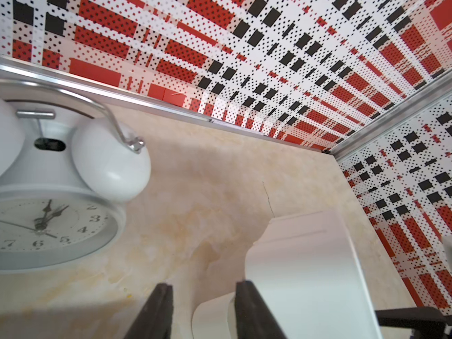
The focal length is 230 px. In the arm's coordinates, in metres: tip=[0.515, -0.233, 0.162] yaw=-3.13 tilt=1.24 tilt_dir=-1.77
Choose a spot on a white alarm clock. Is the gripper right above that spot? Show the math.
White alarm clock: pixel (25, 226)
Going straight down, the gripper lands at: (108, 336)
Gap right in the picture ≈ -0.081 m
Gap up in the picture ≈ 0.045 m
Picture right, in the arm's axes = (cos(yaw), sin(yaw)) = (cos(-3.13), sin(-3.13)) = (-1.000, -0.012)
Picture up, in the arm's axes = (-sin(yaw), cos(yaw)) = (0.012, -1.000)
Move = gap right × picture right + gap up × picture up = -0.081 × (-1.000, -0.012) + 0.045 × (0.012, -1.000) = (0.082, -0.044) m
Target = tip + move = (0.515, -0.233) + (0.082, -0.044) = (0.597, -0.277) m
Length of the move = √(0.082² + (-0.044)²) = 0.093 m
Lined up (within 0.02 m)? 0.093 ≥ 0.02, so no
